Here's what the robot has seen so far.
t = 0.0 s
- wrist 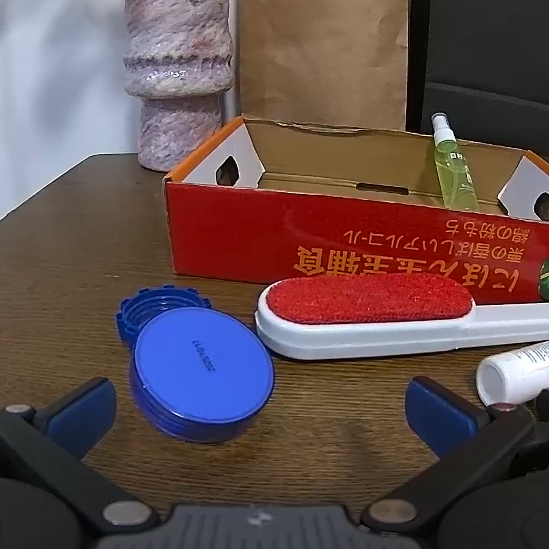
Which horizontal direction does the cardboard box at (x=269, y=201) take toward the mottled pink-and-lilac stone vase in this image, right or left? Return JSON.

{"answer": "left"}

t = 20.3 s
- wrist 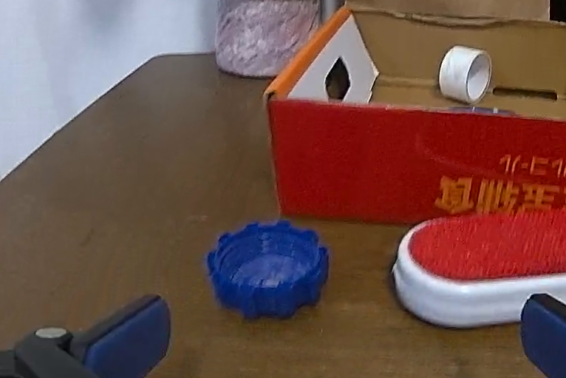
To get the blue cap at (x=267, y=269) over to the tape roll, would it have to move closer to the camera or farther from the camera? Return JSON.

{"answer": "farther"}

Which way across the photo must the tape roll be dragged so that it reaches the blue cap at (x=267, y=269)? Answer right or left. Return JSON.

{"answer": "left"}

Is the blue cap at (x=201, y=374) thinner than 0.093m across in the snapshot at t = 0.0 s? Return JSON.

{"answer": true}

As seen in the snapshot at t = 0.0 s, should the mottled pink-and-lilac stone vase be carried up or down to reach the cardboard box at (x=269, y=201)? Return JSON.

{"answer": "down"}

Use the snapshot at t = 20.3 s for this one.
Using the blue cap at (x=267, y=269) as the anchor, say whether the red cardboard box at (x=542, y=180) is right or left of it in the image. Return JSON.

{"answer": "right"}

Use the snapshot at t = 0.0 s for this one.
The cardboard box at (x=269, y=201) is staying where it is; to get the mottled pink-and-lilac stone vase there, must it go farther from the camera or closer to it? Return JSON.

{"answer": "closer"}

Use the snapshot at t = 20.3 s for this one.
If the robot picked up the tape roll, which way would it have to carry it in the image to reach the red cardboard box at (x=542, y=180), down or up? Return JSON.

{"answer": "down"}

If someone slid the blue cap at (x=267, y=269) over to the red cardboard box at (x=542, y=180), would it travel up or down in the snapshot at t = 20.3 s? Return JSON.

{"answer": "up"}

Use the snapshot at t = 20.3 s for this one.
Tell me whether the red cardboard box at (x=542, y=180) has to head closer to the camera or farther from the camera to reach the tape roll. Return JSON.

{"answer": "farther"}

